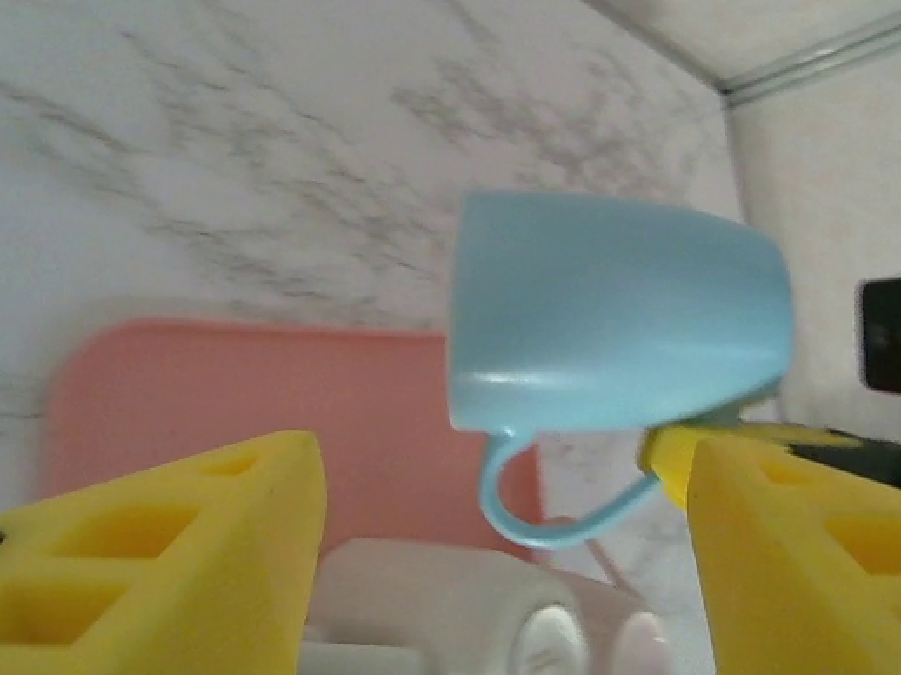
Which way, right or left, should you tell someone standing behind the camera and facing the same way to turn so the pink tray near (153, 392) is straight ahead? Left.
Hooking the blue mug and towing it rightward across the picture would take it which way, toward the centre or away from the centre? Away from the centre.
